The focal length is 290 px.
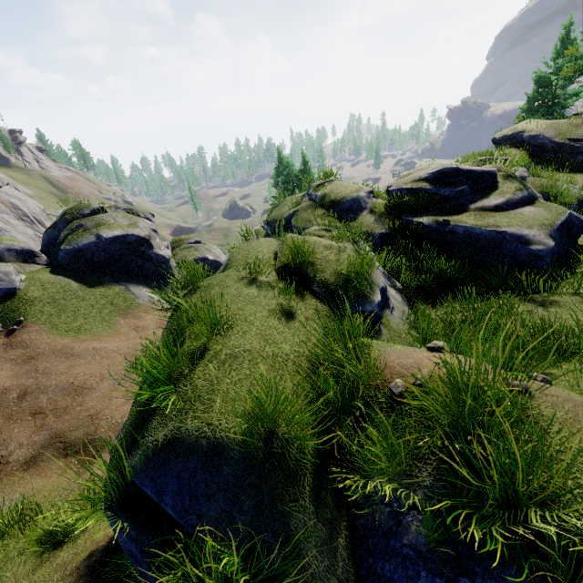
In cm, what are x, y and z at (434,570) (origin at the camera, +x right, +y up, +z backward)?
(119, -234, -244)

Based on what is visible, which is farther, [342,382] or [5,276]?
[5,276]

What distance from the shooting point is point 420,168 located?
63.7 ft

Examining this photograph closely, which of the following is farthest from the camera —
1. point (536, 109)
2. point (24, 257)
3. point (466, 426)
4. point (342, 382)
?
point (536, 109)

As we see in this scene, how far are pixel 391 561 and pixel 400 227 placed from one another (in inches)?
386

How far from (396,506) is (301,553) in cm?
103

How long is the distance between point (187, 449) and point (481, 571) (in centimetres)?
274

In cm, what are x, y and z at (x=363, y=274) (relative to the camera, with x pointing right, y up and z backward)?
(157, 37, -634)

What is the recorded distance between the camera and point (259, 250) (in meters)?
8.20

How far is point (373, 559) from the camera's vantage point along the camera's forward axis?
9.33ft

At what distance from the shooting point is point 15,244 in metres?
14.8

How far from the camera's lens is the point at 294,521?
9.51 feet

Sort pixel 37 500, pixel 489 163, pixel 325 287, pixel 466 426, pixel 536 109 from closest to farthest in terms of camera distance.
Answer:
pixel 466 426 → pixel 325 287 → pixel 37 500 → pixel 489 163 → pixel 536 109

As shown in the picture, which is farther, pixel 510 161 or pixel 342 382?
pixel 510 161

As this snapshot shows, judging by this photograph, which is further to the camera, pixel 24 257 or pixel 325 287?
pixel 24 257

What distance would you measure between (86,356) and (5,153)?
8421 centimetres

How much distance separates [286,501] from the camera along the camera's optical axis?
2.94 meters

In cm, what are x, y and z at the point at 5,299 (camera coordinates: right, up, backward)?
(-1249, -34, -1275)

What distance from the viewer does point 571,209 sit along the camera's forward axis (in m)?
10.7

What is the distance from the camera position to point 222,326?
459cm

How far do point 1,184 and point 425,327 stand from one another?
71994 mm

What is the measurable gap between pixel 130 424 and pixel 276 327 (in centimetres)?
244

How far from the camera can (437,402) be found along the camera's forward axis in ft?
9.68
